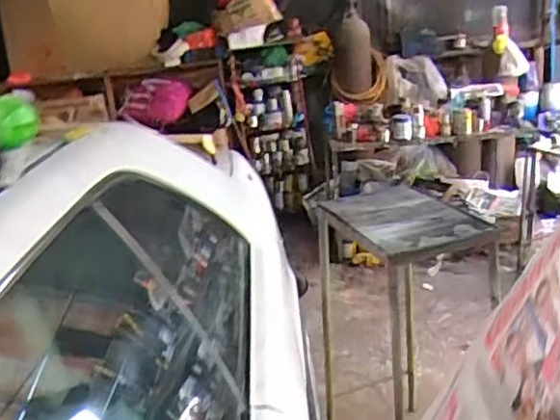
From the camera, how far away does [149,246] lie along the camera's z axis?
2543 millimetres

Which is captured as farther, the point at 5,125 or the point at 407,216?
the point at 407,216

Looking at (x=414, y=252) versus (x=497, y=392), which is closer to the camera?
(x=497, y=392)

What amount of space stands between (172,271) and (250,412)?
174.3 cm

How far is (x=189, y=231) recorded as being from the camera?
2601 millimetres

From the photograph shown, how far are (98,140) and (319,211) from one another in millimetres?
987

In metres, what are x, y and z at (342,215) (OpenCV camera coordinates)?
(0.191, 0.016, 1.853)

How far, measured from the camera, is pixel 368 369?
2834 mm

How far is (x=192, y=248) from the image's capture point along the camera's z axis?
274.0 cm

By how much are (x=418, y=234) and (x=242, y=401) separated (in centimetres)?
79.2

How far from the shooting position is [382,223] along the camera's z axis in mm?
1752

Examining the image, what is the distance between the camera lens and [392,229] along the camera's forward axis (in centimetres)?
170.1

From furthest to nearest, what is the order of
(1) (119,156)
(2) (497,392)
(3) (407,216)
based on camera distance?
(3) (407,216), (1) (119,156), (2) (497,392)

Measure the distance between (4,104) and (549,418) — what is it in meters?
0.990

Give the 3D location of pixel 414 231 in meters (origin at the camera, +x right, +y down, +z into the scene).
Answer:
(0.378, 0.061, 1.698)

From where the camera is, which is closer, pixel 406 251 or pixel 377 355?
pixel 406 251

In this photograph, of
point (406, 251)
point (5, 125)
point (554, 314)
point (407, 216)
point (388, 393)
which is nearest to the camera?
point (554, 314)

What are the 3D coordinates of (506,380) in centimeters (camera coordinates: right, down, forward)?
(10.8, 8.2, 28.8)

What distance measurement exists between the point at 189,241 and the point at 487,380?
2.420m

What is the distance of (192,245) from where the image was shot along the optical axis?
106.09 inches

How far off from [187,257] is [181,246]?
11.8cm

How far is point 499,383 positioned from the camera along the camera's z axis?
0.932ft

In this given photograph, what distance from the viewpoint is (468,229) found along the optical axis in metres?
1.657
